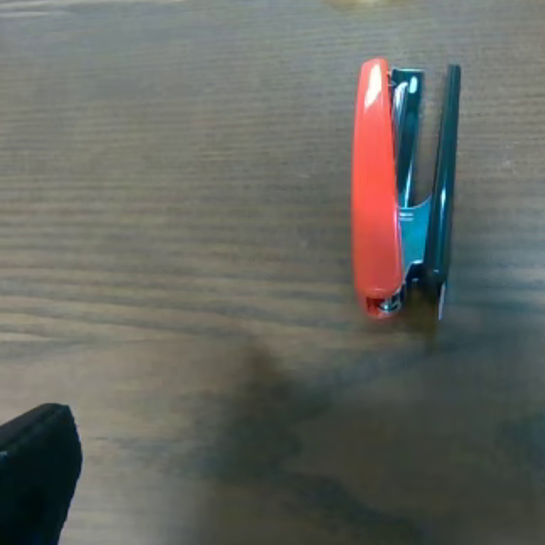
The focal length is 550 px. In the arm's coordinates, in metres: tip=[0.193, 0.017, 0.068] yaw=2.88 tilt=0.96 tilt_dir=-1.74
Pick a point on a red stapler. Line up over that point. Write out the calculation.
Red stapler: at (400, 191)
Where the gripper would land: (359, 479)
Gap right in the picture ≈ 0.017 m
Gap up in the picture ≈ 0.091 m
Picture right, in the arm's axes = (cos(yaw), sin(yaw)) = (cos(2.88), sin(2.88)) = (-0.966, 0.259)
Picture up, in the arm's axes = (-sin(yaw), cos(yaw)) = (-0.259, -0.966)
Move = gap right * picture right + gap up * picture up = 0.017 * (-0.966, 0.259) + 0.091 * (-0.259, -0.966) = (-0.040, -0.084) m
Target = tip + move = (0.193, 0.017) + (-0.040, -0.084) = (0.153, -0.067) m
Distance to move = sqrt((-0.040)^2 + (-0.084)^2) = 0.093 m
Lined up before moving (within 0.02 m)? 0.093 >= 0.02, so no
